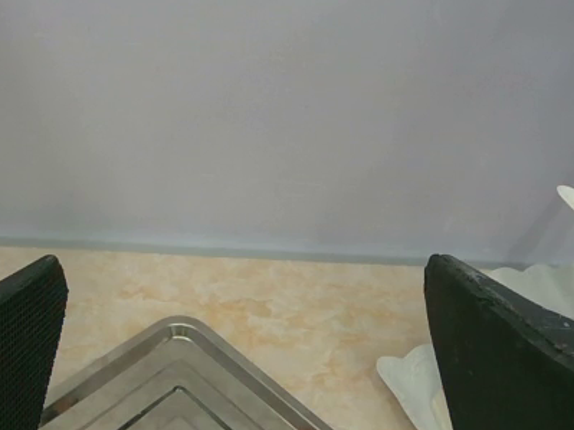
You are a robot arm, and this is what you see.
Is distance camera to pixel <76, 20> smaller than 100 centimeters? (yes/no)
yes
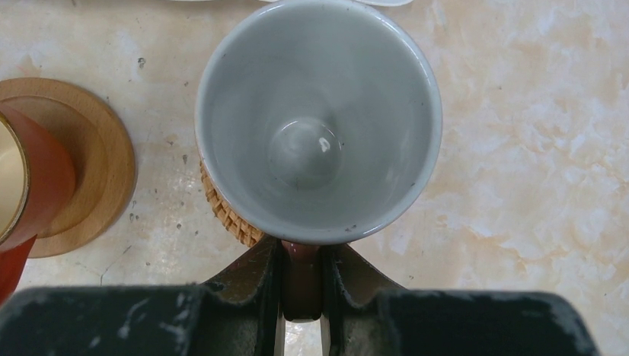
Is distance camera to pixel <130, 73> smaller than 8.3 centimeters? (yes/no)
no
